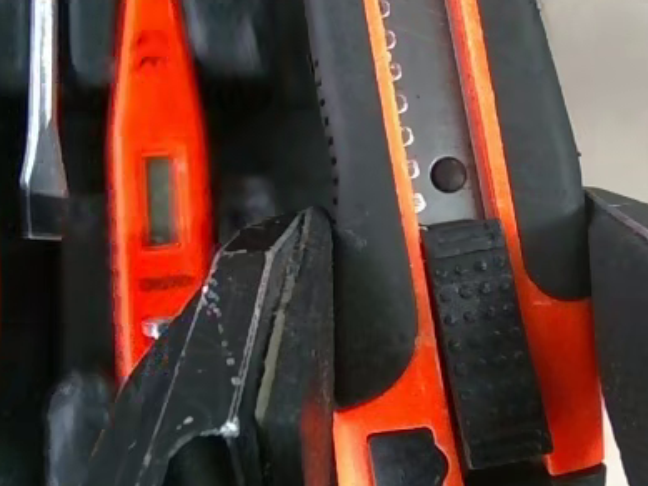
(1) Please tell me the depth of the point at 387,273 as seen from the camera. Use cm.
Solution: 10.0cm
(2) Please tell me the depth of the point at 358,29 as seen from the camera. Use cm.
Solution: 10.7cm
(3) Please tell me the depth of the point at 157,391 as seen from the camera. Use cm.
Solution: 6.5cm
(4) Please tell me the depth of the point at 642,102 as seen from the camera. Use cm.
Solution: 15.3cm
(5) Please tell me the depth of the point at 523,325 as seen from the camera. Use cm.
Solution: 9.6cm
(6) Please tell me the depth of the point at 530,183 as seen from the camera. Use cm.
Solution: 9.9cm
